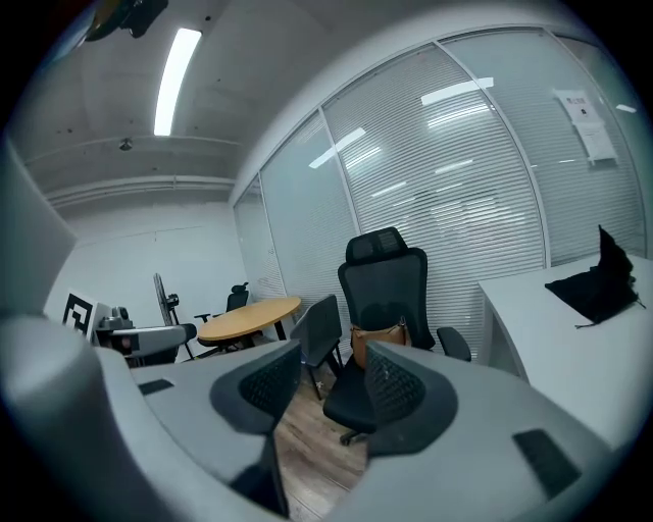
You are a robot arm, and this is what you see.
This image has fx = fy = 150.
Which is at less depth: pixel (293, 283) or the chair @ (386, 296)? The chair @ (386, 296) is nearer.
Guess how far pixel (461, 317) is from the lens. Around 72 centimetres.
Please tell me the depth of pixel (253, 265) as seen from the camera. Close to 223 centimetres.
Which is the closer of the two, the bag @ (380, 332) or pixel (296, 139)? The bag @ (380, 332), I think.
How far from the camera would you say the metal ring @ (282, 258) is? I don't see the metal ring anywhere in the frame.
